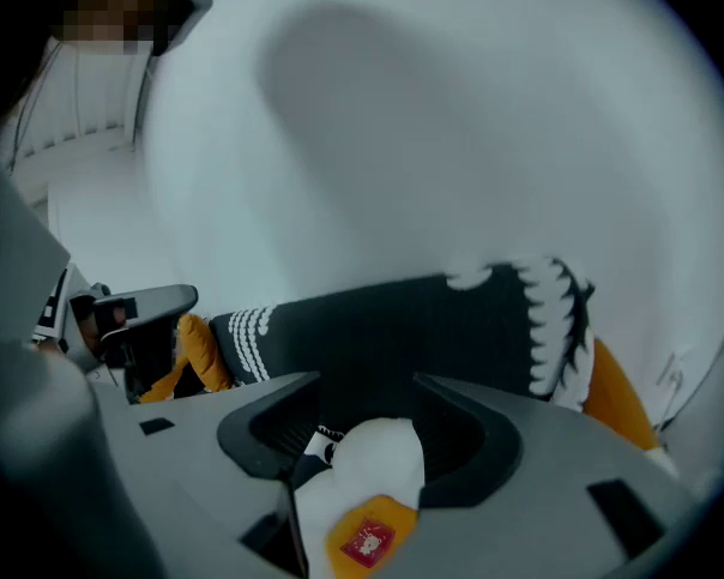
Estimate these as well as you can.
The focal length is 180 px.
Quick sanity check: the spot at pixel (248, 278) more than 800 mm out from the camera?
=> no
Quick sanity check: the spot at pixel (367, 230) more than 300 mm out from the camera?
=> no
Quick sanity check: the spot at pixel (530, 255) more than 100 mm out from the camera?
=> yes
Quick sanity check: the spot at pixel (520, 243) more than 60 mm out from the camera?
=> yes
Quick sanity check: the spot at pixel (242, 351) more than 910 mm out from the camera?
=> no
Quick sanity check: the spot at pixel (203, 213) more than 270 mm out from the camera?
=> yes
